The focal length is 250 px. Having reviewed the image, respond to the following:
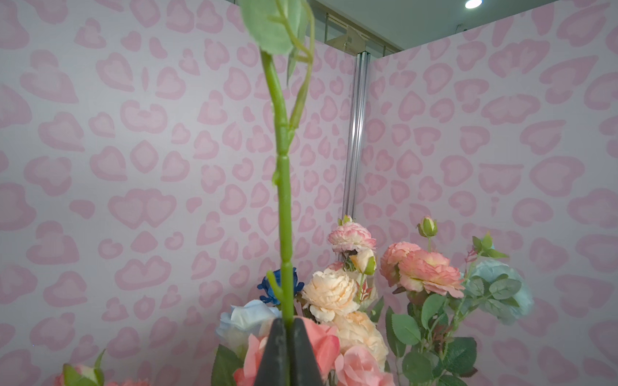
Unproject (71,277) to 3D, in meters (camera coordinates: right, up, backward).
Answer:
(-0.435, -0.145, -0.409)

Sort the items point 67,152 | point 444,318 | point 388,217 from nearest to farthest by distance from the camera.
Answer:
1. point 444,318
2. point 67,152
3. point 388,217

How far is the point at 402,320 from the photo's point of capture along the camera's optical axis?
1.013 ft

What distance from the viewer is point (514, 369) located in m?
0.567

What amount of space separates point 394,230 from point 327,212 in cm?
20.6

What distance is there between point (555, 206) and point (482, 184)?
0.122 meters

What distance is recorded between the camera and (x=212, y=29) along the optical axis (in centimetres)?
53.0

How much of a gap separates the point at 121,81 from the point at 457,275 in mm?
619

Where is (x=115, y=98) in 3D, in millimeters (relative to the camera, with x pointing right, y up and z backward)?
(-365, 166, -428)

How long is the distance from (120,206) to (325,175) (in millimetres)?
542

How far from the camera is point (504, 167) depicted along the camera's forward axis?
0.575m

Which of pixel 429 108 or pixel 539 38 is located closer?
pixel 539 38

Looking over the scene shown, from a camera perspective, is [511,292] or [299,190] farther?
[299,190]

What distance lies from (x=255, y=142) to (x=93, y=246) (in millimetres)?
397

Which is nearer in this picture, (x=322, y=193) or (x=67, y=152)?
(x=67, y=152)

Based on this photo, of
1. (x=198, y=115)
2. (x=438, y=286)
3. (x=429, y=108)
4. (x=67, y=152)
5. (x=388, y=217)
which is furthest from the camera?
(x=388, y=217)

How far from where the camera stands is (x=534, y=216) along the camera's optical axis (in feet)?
1.777

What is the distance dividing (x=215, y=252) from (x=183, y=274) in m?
0.083

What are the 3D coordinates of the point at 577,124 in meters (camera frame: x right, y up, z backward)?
(0.488, 0.117, -0.500)

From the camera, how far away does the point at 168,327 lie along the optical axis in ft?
1.732

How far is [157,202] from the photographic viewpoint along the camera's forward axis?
492 millimetres

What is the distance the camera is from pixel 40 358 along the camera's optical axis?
38.9 centimetres

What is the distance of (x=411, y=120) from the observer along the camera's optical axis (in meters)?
0.719
